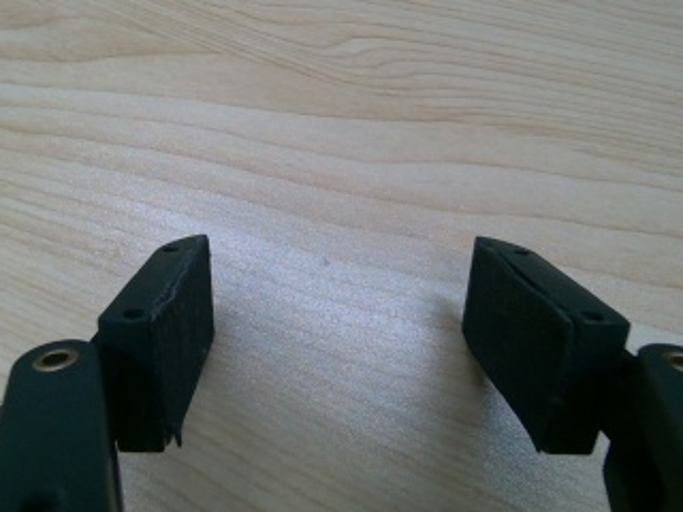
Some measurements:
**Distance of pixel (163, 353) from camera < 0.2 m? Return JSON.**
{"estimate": true}

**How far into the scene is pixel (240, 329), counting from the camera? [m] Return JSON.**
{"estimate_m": 0.105}

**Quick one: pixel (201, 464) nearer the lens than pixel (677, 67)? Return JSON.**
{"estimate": true}

